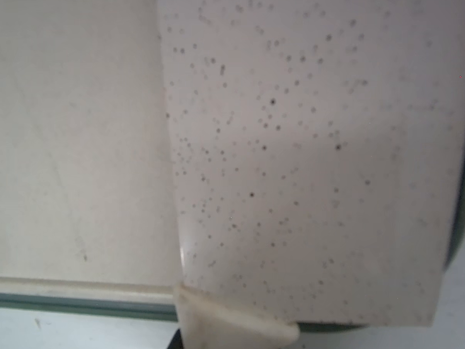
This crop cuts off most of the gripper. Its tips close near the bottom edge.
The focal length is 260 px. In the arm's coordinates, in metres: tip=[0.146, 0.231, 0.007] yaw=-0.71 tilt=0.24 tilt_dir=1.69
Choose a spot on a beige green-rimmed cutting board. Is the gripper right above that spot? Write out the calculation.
Beige green-rimmed cutting board: at (73, 117)
Where the gripper would land: (216, 343)
Error right in the image ~ -0.048 m
Error up in the image ~ 0.074 m
Image right, in the arm's axes = (cos(yaw), sin(yaw)) = (cos(-0.71), sin(-0.71)) = (0.758, -0.652)
Image up, in the arm's axes = (-sin(yaw), cos(yaw)) = (0.652, 0.758)
Move = error right * image right + error up * image up = -0.048 * (0.758, -0.652) + 0.074 * (0.652, 0.758) = (0.012, 0.087) m
New position = tip + move = (0.146, 0.231) + (0.012, 0.087) = (0.158, 0.318) m
Distance to move = sqrt(0.012**2 + 0.087**2) = 0.088 m
Lined up (within 0.02 m)? 0.088 >= 0.02, so no
